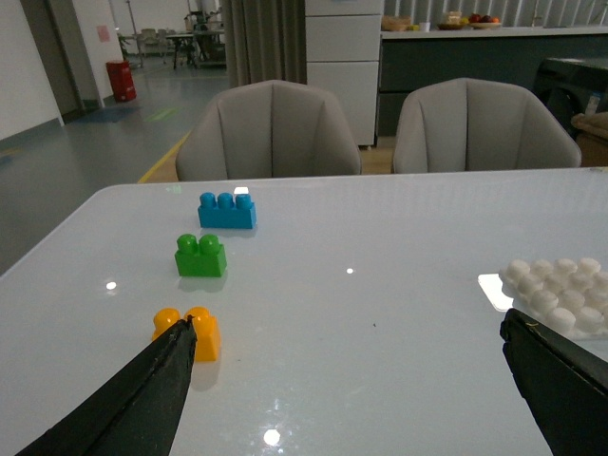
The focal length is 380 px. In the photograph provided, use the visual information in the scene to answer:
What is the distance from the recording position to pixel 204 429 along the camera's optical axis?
348mm

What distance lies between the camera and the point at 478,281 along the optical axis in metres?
0.514

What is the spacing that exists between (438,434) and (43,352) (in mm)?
441

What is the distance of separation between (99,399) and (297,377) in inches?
13.69

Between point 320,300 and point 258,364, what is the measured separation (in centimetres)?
12.5

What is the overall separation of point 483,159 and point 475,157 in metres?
0.020

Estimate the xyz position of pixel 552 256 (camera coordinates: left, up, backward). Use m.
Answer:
(-0.370, -0.033, -0.560)

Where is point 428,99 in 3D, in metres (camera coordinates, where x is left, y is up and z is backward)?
(-0.322, 0.346, -0.974)

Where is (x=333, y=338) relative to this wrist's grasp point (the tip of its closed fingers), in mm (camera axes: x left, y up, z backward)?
(-26, -101, -340)

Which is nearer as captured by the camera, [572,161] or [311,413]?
[311,413]

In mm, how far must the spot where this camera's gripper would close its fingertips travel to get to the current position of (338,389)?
312

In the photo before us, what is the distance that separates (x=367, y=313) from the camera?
47.4cm

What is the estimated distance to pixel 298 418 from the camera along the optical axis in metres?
0.356

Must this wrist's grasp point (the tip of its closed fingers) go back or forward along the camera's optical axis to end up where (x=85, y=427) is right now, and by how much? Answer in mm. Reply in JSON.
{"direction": "back", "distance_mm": 38}

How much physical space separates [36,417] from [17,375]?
0.074m

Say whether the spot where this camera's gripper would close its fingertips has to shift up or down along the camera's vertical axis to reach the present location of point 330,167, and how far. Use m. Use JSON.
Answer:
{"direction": "up", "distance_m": 0.188}

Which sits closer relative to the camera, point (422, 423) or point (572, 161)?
point (422, 423)

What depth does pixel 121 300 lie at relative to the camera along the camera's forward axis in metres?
0.515

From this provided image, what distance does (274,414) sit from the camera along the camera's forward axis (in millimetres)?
360

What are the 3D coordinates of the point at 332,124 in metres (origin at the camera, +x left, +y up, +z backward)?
(-0.071, 0.277, -0.966)

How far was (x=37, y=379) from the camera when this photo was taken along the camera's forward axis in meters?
0.408

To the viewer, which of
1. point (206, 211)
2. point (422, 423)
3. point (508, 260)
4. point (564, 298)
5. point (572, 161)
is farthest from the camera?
point (572, 161)

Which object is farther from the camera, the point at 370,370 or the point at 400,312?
the point at 400,312

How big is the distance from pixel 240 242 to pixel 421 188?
0.417 metres

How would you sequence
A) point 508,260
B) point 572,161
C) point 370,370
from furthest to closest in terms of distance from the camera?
point 572,161 → point 508,260 → point 370,370

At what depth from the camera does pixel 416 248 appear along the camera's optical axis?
0.599 metres

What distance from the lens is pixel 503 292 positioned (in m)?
0.492
